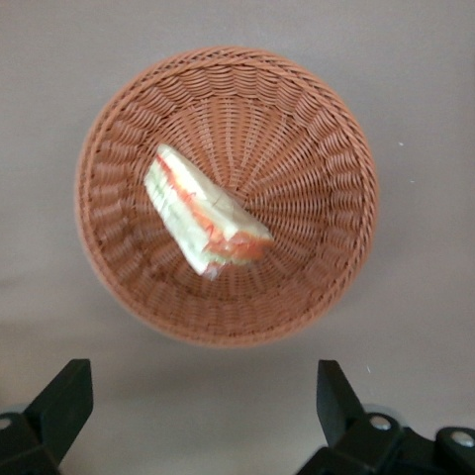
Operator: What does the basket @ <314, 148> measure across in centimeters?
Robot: 28.6 centimetres.
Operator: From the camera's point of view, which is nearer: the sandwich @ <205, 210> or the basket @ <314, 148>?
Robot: The sandwich.
